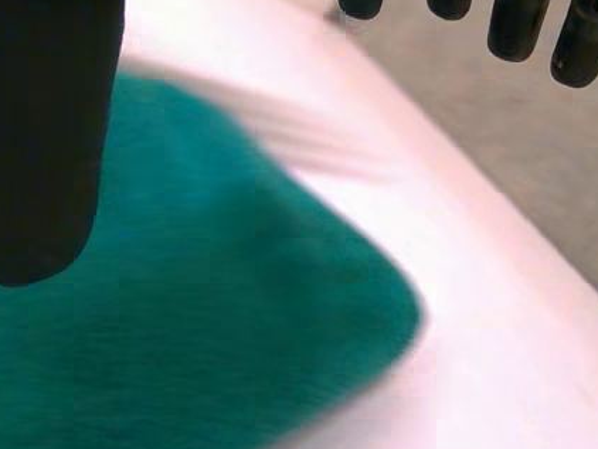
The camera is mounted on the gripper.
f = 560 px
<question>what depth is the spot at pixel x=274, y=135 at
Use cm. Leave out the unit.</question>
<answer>42.9</answer>
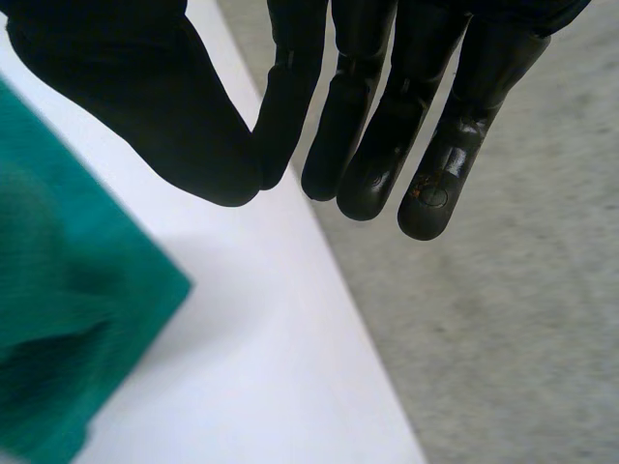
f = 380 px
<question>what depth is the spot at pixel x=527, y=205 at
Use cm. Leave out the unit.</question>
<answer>51.2</answer>
